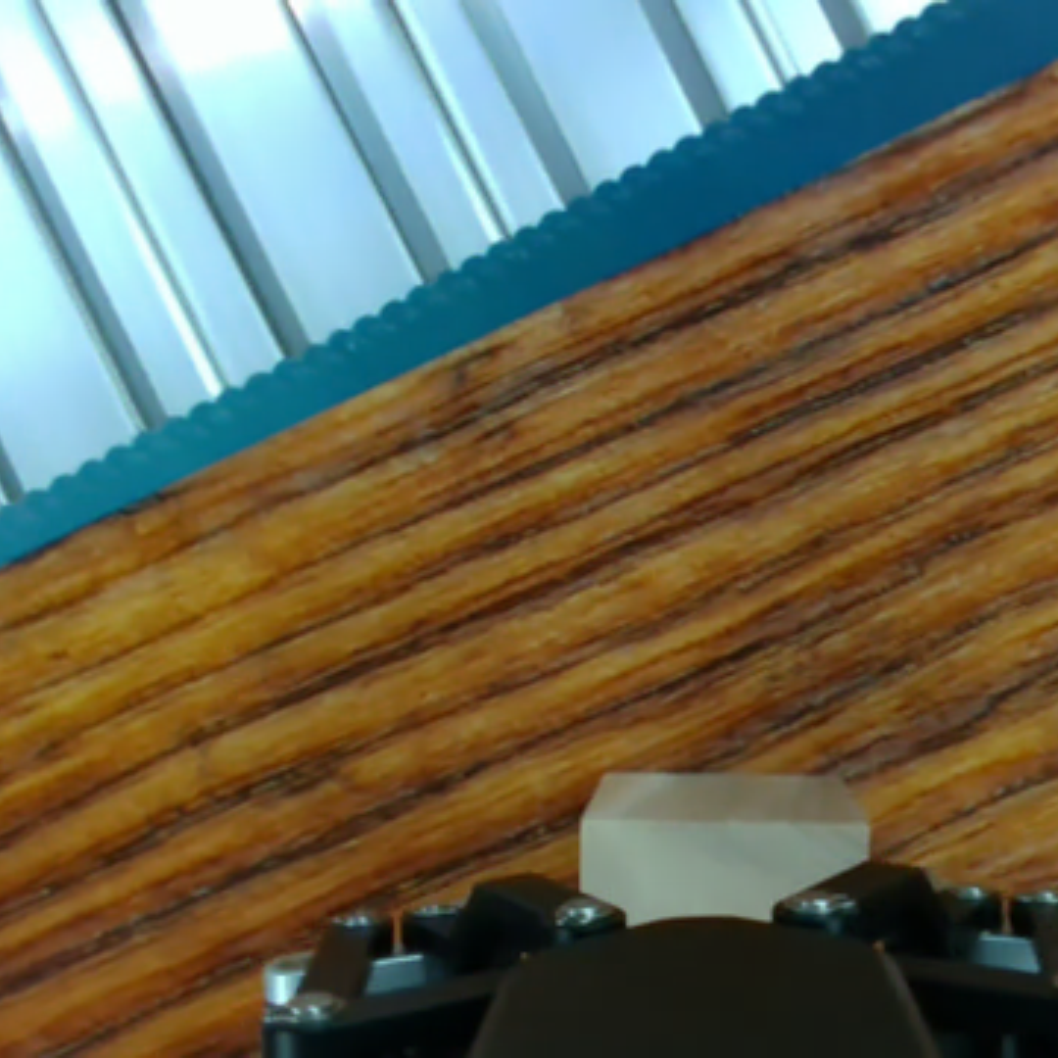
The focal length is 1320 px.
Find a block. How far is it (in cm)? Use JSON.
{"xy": [700, 841], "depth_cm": 25.1}
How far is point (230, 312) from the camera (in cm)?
32.7
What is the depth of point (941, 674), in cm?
32.4
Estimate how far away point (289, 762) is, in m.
0.32
